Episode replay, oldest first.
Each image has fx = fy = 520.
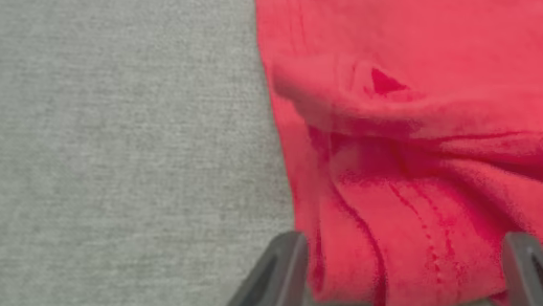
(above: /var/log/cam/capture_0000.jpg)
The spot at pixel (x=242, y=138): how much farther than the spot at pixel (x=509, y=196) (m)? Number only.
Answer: 0.050
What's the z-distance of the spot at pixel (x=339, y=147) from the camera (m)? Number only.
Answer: 0.134
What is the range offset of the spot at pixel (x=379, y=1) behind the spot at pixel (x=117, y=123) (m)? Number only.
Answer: 0.034
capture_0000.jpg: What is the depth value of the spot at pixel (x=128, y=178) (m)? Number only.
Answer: 0.151
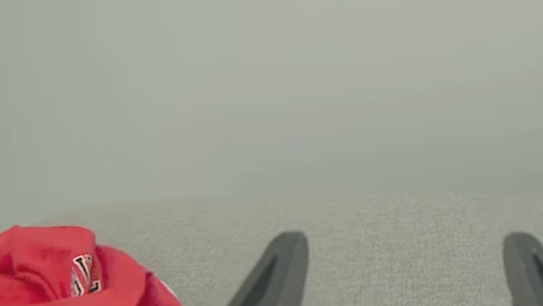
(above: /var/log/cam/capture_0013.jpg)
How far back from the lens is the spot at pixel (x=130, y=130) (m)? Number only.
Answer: 0.783
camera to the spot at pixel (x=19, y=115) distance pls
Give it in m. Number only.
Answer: 0.824
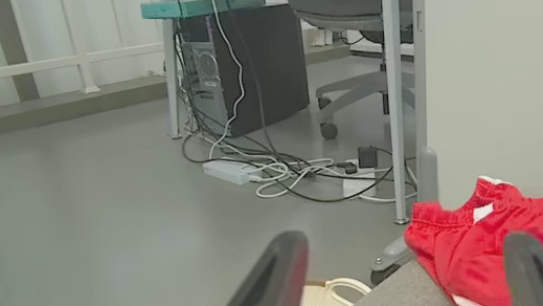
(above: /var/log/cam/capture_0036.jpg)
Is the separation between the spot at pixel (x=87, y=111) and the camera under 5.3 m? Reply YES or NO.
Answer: YES
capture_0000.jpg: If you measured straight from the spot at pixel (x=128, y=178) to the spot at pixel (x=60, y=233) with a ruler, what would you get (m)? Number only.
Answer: 0.021
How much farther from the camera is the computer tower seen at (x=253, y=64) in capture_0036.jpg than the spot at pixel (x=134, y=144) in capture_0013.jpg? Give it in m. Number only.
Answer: 1.257
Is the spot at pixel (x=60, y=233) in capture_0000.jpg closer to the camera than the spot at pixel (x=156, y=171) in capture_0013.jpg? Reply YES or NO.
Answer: YES
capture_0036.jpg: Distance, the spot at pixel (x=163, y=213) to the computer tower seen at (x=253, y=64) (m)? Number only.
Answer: 0.723
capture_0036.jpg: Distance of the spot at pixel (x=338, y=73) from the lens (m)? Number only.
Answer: 2.726
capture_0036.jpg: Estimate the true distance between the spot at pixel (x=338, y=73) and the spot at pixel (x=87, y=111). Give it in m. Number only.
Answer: 1.219
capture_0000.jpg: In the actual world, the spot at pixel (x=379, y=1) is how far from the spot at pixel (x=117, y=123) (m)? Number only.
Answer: 0.104
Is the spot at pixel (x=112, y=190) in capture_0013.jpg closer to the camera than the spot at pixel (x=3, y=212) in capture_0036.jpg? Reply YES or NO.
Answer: YES
